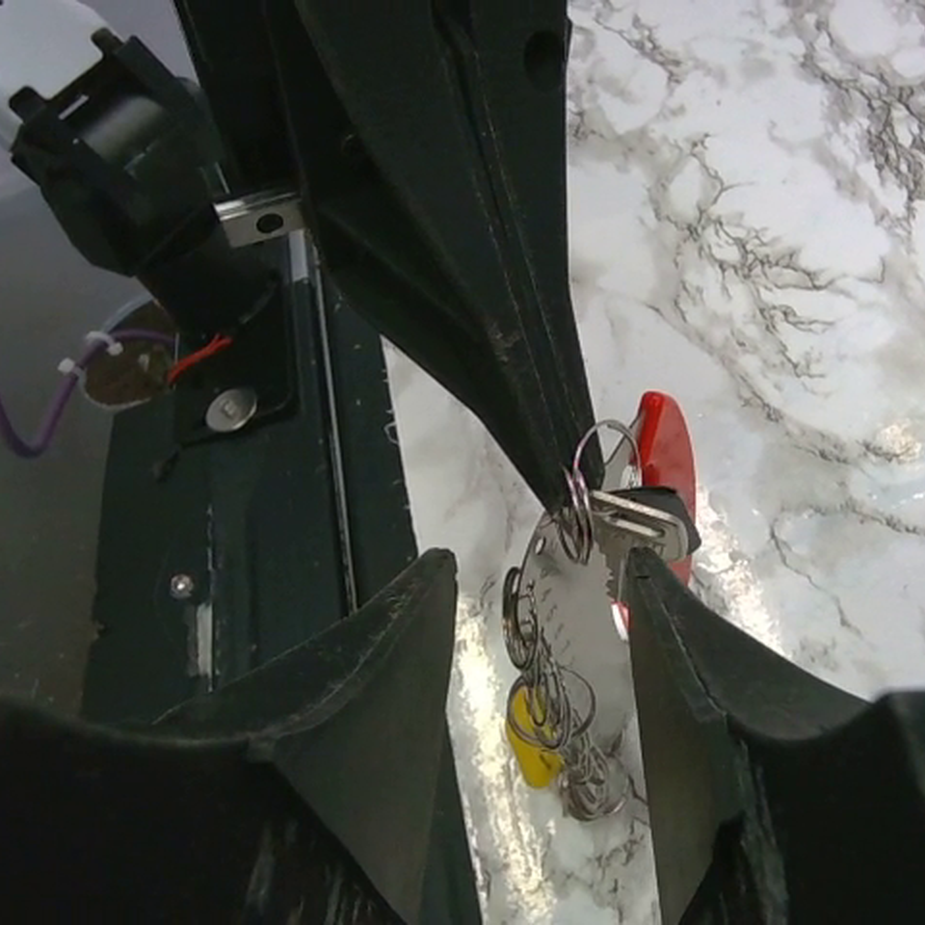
Q: Give me the range from the camera to the yellow key.
1) 58 cm
2) 27 cm
A: 2)
